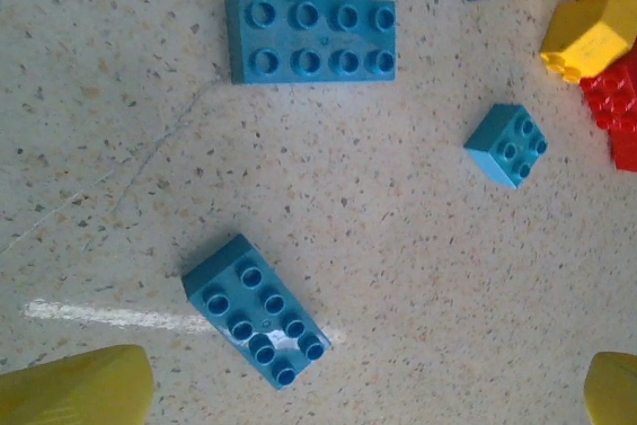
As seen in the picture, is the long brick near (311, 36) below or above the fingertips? above
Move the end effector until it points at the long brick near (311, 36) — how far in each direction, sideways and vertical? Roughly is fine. 21 millimeters left, then 57 millimeters up
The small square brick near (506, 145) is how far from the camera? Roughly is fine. 217 millimeters
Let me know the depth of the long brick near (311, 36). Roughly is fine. 162 millimeters
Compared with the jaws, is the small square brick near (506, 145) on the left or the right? right
